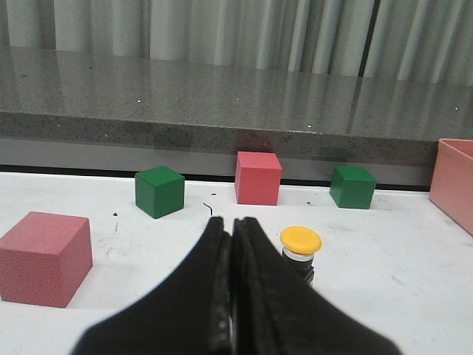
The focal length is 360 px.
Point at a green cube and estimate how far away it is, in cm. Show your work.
Position in the image: (158, 185)
Edges: (159, 166), (161, 216)
Size in pixels = √((161 − 159)² + (216 − 166)²) = 50 px
Physical size ≈ 6.9 cm
Depth = focal length × physical size ÷ size in pixels = 360 × 6.9 ÷ 50 = 49.7 cm
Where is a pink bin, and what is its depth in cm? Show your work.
Position in the image: (452, 180)
Edges: (451, 139), (451, 217)
Size in pixels = 217 − 139 = 78 px
Physical size ≈ 12.1 cm
Depth = focal length × physical size ÷ size in pixels = 360 × 12.1 ÷ 78 = 55.8 cm
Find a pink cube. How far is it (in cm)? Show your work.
Position in the image: (45, 251)
Edges: (40, 305), (50, 214)
Size in pixels = √((50 − 40)² + (305 − 214)²) = 92 px
Physical size ≈ 8.3 cm
Depth = focal length × physical size ÷ size in pixels = 360 × 8.3 ÷ 92 = 32.5 cm
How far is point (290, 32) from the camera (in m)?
1.142
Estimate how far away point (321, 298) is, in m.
0.074
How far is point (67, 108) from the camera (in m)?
0.570
